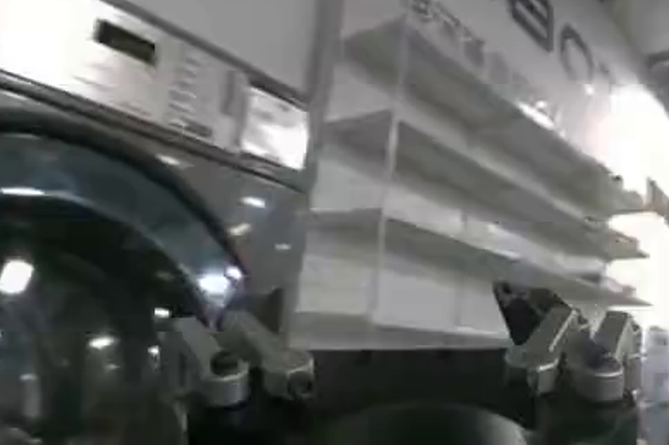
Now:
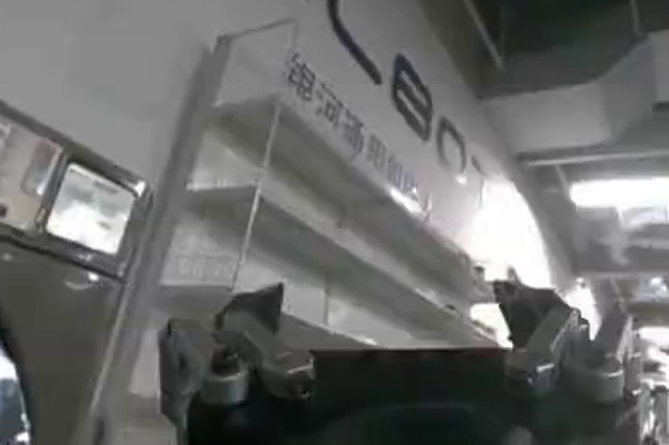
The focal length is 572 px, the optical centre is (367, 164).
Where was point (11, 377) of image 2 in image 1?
[234, 275]
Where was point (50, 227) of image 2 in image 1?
[247, 146]
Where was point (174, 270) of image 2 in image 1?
[322, 199]
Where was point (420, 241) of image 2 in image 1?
[553, 155]
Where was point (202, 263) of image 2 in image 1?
[347, 190]
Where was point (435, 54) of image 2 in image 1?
out of view
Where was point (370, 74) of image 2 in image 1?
out of view
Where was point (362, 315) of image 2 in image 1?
[500, 232]
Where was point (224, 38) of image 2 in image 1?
out of view
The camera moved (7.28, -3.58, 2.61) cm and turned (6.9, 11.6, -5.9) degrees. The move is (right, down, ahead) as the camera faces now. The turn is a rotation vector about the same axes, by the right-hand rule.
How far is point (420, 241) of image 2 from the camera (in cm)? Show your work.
Same point in image 1: (553, 155)
Lens distortion: small
Without the rotation = (553, 155) rotated by (-6.9, -11.6, 5.9) degrees = (429, 236)
Shift in x = 429 - 420 = 9 px, too small to triangulate
Estimated depth: about 366.8 cm
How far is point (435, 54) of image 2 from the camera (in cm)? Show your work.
Same point in image 1: out of view, so can't triangulate
Estimated depth: about 514.2 cm
